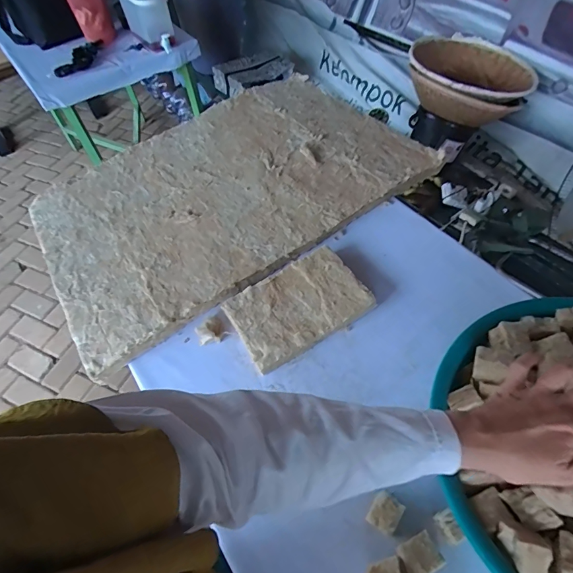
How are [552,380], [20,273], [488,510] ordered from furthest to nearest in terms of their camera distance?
[20,273] → [488,510] → [552,380]

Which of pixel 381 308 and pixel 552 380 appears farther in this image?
pixel 381 308

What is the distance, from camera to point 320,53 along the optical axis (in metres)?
2.101

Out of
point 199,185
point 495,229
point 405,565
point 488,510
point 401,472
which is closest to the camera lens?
point 401,472

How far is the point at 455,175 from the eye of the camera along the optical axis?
169.1 cm

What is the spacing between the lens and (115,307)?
0.654m

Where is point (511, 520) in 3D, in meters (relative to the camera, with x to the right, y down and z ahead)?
(0.220, 0.228, 0.373)

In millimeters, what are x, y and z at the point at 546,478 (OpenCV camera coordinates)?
(210, 155, 309)

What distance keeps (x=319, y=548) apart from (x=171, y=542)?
28.6 cm

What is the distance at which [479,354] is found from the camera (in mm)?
439

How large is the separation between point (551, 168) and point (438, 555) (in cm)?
140.8

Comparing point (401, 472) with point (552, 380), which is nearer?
point (401, 472)

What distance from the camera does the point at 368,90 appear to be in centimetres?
190.0

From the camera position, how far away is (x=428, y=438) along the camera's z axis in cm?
31.0

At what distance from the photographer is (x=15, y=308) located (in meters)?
1.599

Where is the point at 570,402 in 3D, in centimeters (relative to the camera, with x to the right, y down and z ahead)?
(24.2, 9.9, 32.6)

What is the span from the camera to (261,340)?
60.4 cm

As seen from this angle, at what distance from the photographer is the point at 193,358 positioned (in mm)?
641

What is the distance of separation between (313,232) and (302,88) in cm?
58.6

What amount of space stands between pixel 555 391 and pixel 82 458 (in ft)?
1.233

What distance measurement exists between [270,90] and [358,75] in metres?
1.087

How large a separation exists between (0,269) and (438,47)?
2043mm

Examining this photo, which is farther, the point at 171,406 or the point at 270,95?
the point at 270,95
